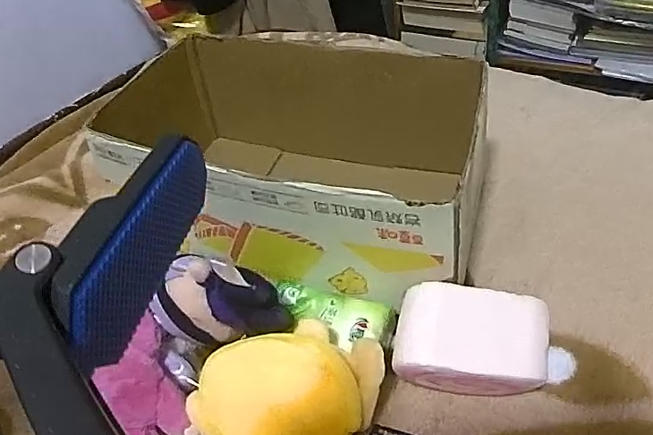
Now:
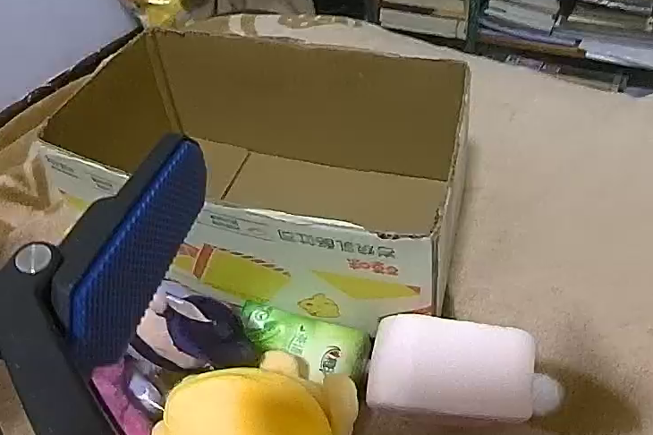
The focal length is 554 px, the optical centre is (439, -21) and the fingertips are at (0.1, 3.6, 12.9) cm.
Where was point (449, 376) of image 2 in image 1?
[469, 340]
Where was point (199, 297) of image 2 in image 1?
[238, 267]
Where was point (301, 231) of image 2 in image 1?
[335, 202]
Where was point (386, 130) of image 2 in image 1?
[410, 124]
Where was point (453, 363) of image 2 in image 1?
[473, 329]
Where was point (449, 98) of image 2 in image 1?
[468, 88]
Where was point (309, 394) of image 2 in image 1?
[339, 358]
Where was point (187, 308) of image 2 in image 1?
[229, 273]
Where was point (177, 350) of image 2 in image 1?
[214, 320]
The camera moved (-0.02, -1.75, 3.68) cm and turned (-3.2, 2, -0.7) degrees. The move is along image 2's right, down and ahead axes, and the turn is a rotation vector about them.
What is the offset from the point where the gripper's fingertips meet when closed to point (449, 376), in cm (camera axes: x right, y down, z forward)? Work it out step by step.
In image 1: (469, 340)
Lens distortion: too large to triangulate
Estimated depth ≈ 20.8 cm
Right of the camera ≈ 0.5 cm
Down from the camera ≈ 18.4 cm
Offset = (right, down, depth) − fingertips = (0.5, 18.4, 20.8) − (0.1, 3.6, 12.9) = (0.4, 14.8, 7.9) cm
Would closing now pinch that exact spot? no
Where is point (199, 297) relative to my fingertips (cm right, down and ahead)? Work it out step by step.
In image 1: (238, 267)
Lens distortion: too large to triangulate
Estimated depth ≈ 21.8 cm
Right of the camera ≈ -11.7 cm
Down from the camera ≈ 15.5 cm
Offset = (right, down, depth) − fingertips = (-11.7, 15.5, 21.8) − (0.1, 3.6, 12.9) = (-11.8, 11.9, 8.9) cm
Would closing now pinch that exact spot? no
